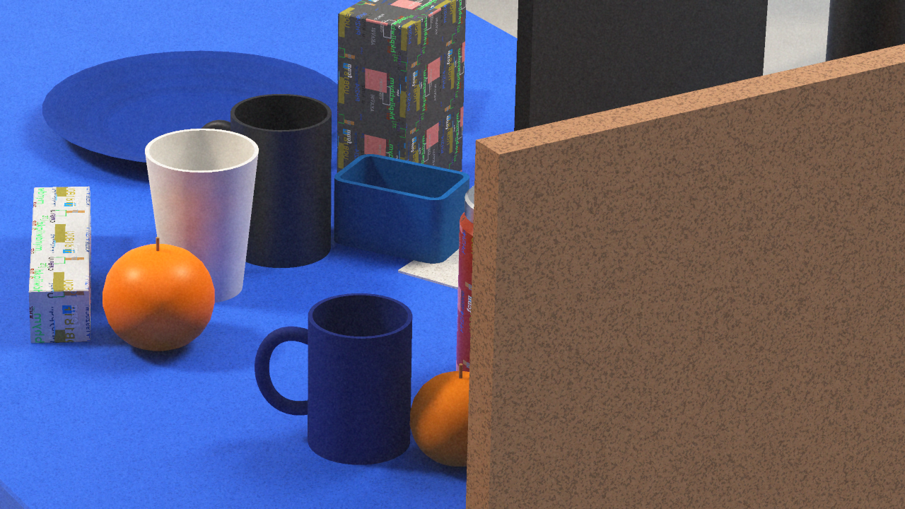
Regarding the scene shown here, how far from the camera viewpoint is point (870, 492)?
165.1 centimetres

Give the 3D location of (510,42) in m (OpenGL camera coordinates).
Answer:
(0.053, 0.194, -2.858)

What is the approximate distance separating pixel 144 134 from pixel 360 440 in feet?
1.97

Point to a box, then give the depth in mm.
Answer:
(60, 265), 2295 mm

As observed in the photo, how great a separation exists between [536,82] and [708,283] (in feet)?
0.52

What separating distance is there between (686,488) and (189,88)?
1226 millimetres

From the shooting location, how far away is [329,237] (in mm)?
2422

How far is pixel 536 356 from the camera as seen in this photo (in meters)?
1.49

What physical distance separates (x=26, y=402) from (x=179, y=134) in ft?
0.89

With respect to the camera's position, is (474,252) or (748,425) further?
(748,425)

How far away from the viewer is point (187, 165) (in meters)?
2.36

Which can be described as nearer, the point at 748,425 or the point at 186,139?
the point at 748,425

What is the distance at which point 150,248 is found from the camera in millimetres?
2248

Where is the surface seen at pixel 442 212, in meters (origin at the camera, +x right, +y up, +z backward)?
(-0.007, 0.032, -2.394)

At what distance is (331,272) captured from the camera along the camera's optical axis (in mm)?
2395

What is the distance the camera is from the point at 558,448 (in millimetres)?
1517

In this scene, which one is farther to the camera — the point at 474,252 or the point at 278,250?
the point at 278,250

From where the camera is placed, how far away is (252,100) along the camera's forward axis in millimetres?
2412
